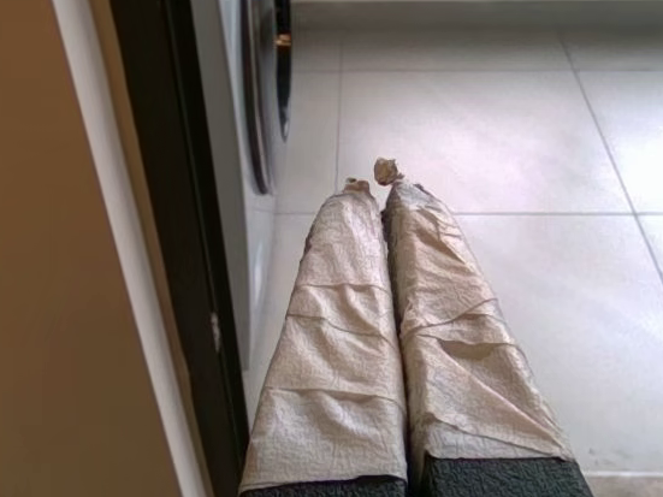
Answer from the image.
Please compute the straight-line distance between point 42,272 and point 353,99. I need it in m.
roughly 1.55 m

Compute the depth of point 42,272 in camera coordinates. I need it in m.
roughly 0.58 m

Ranking point 332,136 and point 634,12 by distance from the camera, which comes out farther?
point 634,12

what is distance of point 72,403 to the camera
I need it in m.
roughly 0.70 m

